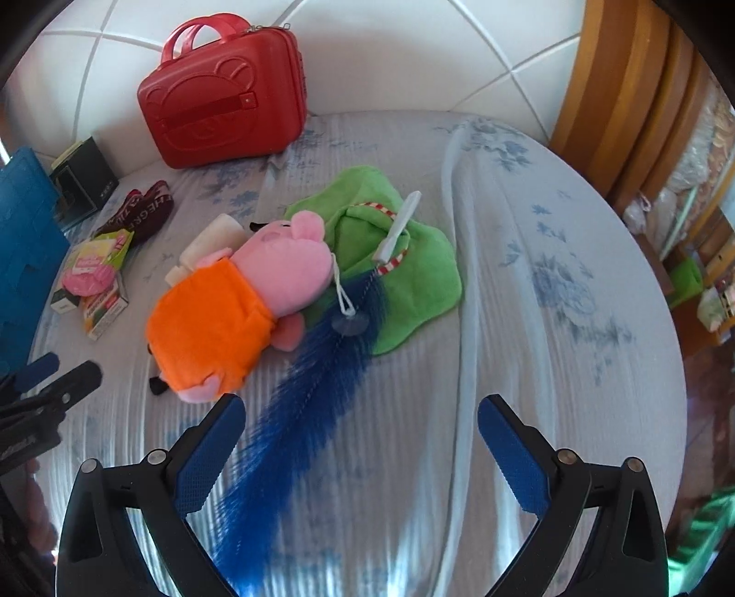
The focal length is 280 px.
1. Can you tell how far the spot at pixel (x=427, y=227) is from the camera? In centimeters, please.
28.0 cm
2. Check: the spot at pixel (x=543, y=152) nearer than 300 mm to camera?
no
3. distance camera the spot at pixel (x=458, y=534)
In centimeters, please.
16.6 cm
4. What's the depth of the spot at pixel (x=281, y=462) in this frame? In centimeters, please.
18.8 cm
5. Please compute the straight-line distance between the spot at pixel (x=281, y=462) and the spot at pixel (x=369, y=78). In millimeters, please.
648 mm
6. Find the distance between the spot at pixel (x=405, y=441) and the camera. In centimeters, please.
20.9 cm
